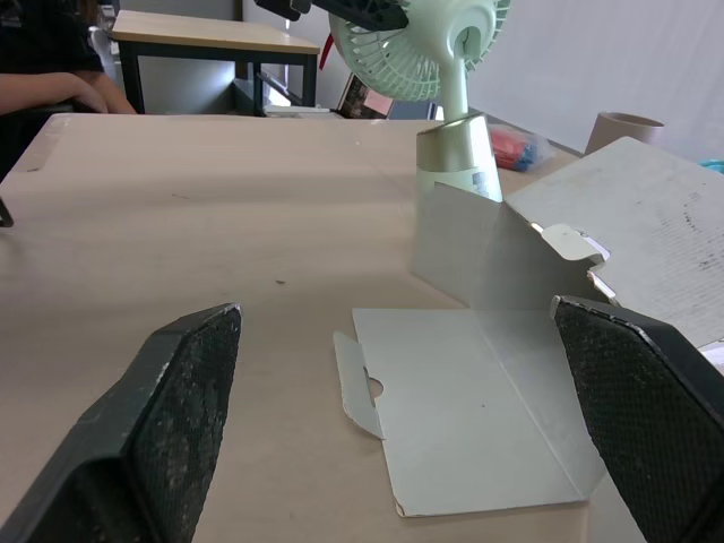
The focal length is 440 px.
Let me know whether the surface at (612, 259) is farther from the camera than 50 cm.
no
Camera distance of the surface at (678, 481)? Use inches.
Depth: 2.5 in.
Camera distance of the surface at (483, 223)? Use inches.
It's 11.5 in away.
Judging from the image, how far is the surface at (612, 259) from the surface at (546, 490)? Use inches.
roughly 4.3 in
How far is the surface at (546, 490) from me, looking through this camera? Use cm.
I'd say 20.0 cm.
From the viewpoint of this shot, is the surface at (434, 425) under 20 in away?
yes
